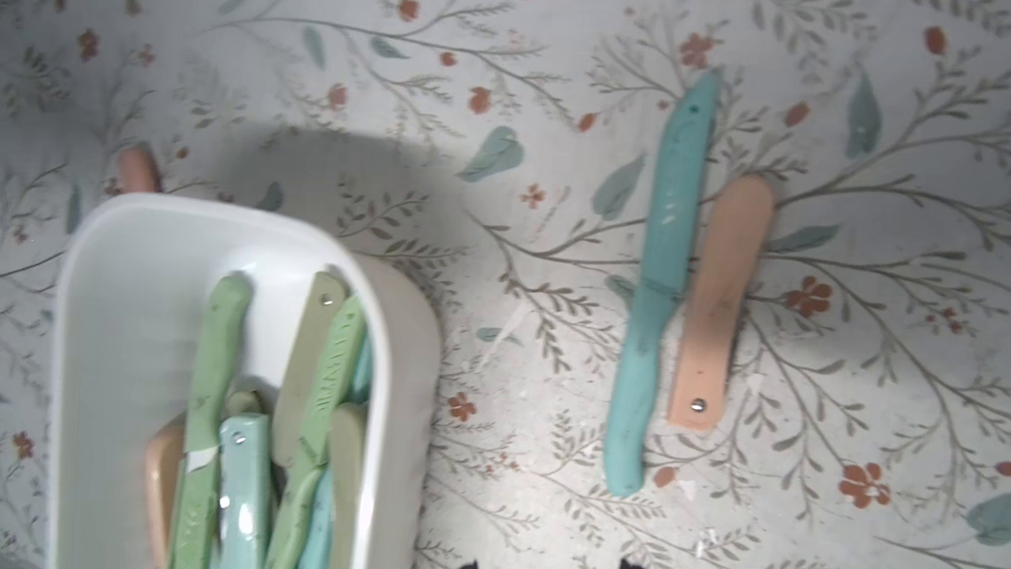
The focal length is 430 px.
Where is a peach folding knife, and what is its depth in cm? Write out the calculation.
Position in the image: (718, 302)
Endpoints: (688, 293), (741, 307)
Size in the image = √((741 - 688)² + (307 - 293)²) = 55 px
True size ≈ 2.2 cm
Depth = focal length · true size / size in the image = 430 · 2.2 / 55 = 17.2 cm
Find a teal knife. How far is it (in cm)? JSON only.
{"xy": [663, 281], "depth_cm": 18.5}
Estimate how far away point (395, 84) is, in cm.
21.3
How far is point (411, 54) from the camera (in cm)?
21.1
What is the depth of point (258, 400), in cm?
23.4
